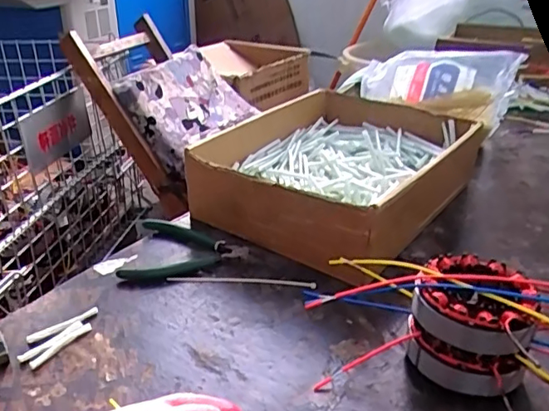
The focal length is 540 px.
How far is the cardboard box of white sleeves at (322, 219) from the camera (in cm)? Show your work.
Edge pixels: (188, 148), (444, 208)
True span ≈ 33.4 cm
Apparent span = √((444 - 188)² + (208 - 148)²) = 263 px
Distance = focal length × true span / apparent span = 540 × 33.4 / 263 = 68.6 cm
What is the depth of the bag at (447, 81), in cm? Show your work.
Edge pixels: (362, 69), (506, 113)
True span ≈ 22.5 cm
Apparent span = √((506 - 362)² + (113 - 69)²) = 151 px
Distance = focal length × true span / apparent span = 540 × 22.5 / 151 = 80.5 cm
